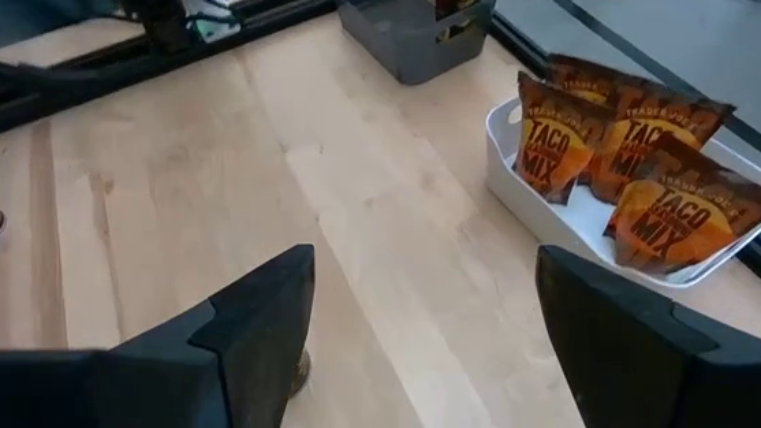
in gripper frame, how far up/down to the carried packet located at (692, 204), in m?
Down 0.065 meters.
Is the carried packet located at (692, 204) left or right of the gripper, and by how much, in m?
Right 0.203 meters.
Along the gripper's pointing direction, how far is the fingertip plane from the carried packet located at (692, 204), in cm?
About 18.4 centimeters.
